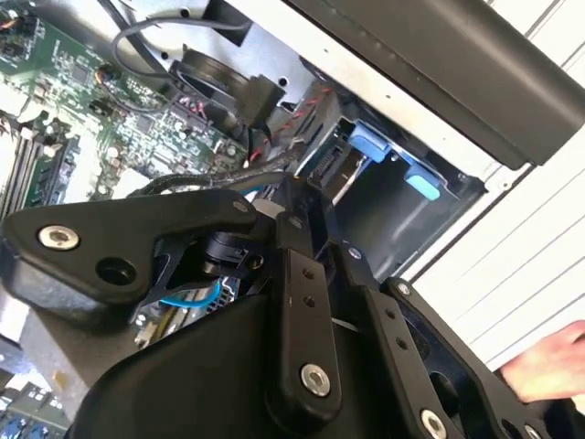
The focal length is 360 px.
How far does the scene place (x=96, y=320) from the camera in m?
0.069

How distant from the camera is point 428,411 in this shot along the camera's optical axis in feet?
0.231

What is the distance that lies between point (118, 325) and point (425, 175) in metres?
0.133

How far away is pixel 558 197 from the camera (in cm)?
31.6

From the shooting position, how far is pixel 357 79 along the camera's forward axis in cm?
13.0

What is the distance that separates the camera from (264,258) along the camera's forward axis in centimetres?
11.6

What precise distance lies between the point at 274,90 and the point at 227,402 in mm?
77

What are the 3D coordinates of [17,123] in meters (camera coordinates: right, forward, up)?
(-0.230, 0.301, 0.080)

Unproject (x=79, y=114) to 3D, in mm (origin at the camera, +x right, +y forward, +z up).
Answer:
(-175, 298, 86)

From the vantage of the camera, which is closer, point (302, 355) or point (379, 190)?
point (302, 355)

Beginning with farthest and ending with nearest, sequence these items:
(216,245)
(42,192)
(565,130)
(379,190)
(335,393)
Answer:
(42,192) > (379,190) > (565,130) > (216,245) > (335,393)

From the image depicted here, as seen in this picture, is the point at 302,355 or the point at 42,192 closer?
the point at 302,355

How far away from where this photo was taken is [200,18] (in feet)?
0.614

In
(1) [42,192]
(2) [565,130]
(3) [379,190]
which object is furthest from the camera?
(1) [42,192]

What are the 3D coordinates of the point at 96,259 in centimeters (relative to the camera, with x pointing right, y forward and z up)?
(-3.9, 7.2, -0.8)

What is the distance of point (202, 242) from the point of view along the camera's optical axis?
0.356ft

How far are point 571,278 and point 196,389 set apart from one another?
417 millimetres

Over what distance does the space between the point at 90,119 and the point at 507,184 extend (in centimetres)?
30.6

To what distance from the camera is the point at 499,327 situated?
0.394 metres

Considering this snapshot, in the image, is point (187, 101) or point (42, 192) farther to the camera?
point (42, 192)

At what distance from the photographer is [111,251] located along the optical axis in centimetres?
7.5

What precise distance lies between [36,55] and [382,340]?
0.332 meters

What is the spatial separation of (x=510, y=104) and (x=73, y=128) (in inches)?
12.50
